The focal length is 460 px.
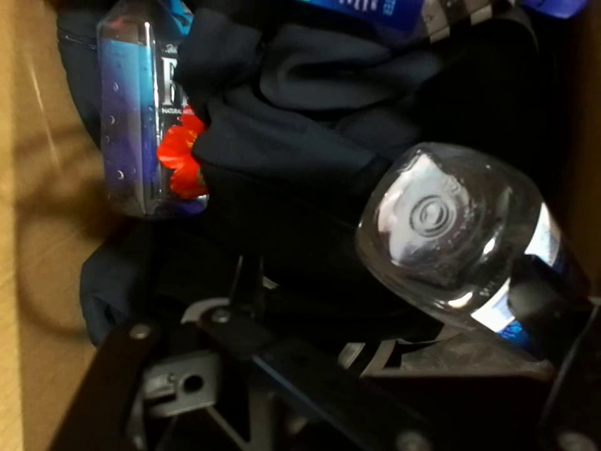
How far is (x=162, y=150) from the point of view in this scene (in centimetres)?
29.9

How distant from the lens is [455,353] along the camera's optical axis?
0.291 meters

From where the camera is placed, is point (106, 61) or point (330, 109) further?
point (106, 61)

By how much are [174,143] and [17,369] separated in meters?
0.160

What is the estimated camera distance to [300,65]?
0.226 m

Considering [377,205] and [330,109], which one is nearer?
[377,205]

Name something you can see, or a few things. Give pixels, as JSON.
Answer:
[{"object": "clear bottle", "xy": [432, 213]}]

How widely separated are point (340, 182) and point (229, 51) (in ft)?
0.316

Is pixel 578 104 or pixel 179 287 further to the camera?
pixel 179 287

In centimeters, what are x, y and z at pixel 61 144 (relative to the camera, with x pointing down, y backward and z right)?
(-5.5, -31.2, -16.2)

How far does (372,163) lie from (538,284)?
0.115 m

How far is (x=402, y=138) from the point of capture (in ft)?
0.756

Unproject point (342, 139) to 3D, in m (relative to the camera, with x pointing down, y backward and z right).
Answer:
(-0.045, -0.240, 0.022)

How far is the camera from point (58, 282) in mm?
295

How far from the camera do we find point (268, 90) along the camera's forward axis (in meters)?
0.235

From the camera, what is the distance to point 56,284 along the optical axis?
0.293 metres

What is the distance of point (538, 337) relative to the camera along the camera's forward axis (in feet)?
0.464

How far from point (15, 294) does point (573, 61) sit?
32.0cm
